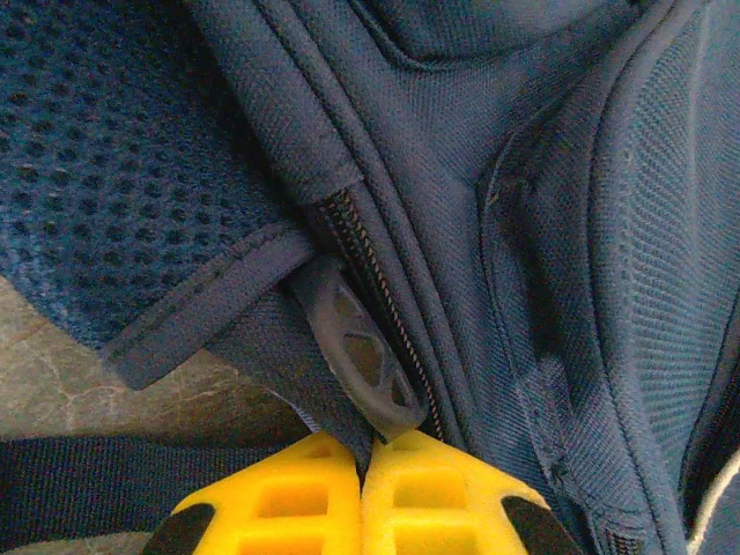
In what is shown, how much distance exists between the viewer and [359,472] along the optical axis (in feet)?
0.236

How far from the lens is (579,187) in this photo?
0.094 meters

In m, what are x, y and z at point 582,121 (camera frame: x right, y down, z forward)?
(0.047, -0.034, 0.098)

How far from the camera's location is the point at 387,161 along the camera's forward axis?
0.272ft

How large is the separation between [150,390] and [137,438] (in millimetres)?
13

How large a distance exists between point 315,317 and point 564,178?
62 millimetres

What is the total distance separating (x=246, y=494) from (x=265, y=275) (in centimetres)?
3.3

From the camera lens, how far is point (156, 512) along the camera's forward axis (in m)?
0.121

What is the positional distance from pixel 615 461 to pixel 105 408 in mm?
126

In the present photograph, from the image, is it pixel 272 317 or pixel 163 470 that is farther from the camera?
pixel 163 470

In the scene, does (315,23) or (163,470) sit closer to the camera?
(315,23)

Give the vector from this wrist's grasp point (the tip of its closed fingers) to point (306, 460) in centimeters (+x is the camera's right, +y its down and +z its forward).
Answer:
(-1.1, -0.5, -1.9)

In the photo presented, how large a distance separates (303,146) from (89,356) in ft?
0.283

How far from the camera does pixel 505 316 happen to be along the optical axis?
0.104m

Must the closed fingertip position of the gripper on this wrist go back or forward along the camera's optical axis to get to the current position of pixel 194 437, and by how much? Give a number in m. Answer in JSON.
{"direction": "forward", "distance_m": 0.036}

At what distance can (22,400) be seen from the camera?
11.0 cm

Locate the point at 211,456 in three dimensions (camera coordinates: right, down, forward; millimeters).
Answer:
(-43, 50, 127)

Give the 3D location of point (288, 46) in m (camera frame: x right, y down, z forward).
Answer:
(-0.012, -0.038, 0.074)

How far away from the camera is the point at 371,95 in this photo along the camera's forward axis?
0.081m

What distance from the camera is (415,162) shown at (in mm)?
87

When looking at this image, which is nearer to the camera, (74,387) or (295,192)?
(295,192)

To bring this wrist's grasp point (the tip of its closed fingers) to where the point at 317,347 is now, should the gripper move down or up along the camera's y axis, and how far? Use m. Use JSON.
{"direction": "up", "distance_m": 0.023}

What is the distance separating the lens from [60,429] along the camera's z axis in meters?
0.114

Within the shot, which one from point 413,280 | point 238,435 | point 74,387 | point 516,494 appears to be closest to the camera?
point 516,494

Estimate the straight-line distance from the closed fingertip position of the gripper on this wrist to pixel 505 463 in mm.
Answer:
35

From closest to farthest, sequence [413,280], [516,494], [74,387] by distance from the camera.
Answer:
[516,494]
[413,280]
[74,387]

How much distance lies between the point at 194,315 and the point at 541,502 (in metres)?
0.058
